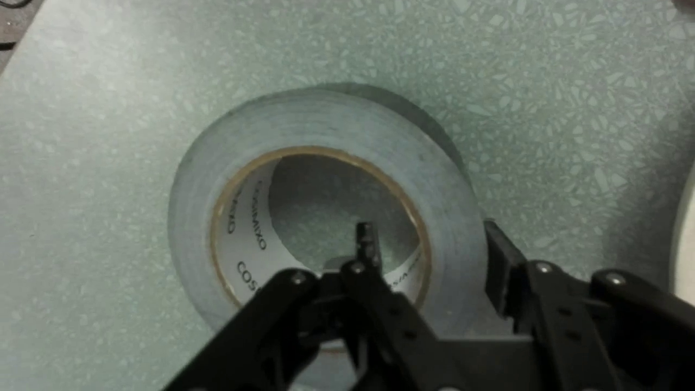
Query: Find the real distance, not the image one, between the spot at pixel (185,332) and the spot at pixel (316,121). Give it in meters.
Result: approx. 0.173 meters
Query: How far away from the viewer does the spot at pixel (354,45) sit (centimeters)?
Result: approx. 16.4 centimeters
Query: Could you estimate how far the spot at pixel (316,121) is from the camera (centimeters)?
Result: approx. 12.5 centimeters
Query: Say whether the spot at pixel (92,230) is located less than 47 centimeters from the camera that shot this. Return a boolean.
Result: true
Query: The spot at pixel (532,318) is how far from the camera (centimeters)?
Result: approx. 10.2 centimeters
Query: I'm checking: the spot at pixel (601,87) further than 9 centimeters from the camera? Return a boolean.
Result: true
